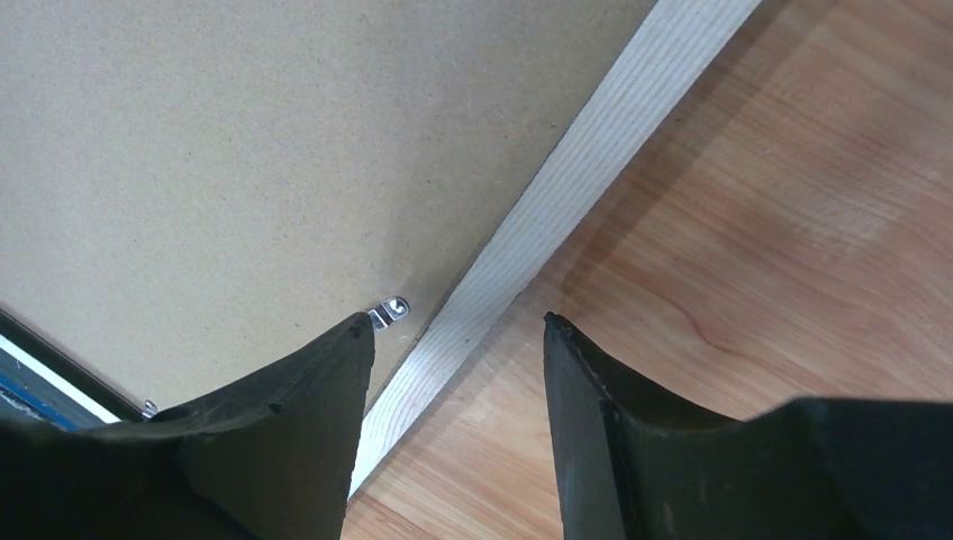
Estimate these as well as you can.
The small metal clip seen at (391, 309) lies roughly 3 centimeters from the fingertips.
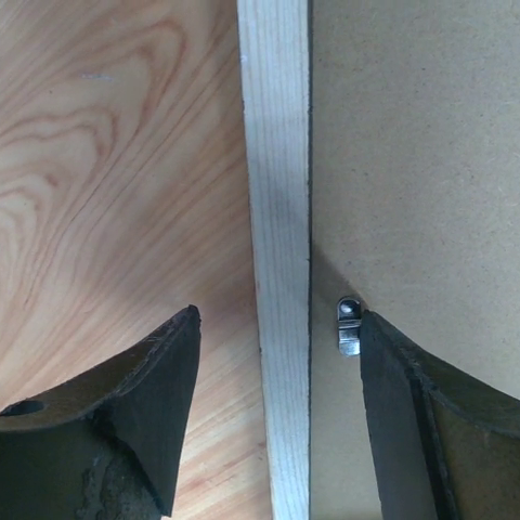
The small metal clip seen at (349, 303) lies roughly 2 centimeters from the fingertips.
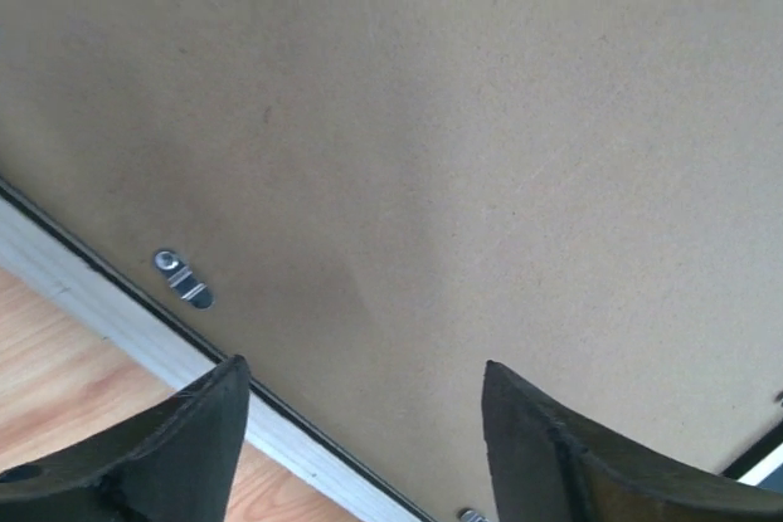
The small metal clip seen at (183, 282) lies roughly 6 centimeters from the fingertips.
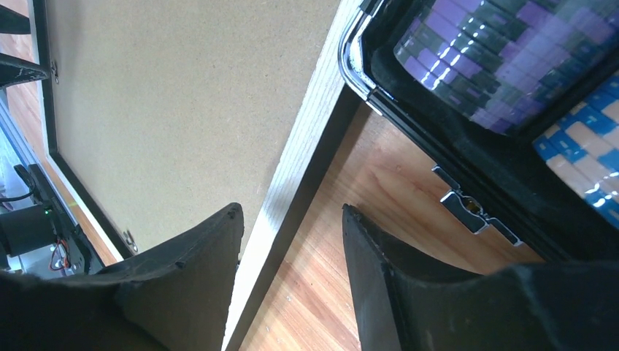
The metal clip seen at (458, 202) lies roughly 8 centimeters from the fingertips.
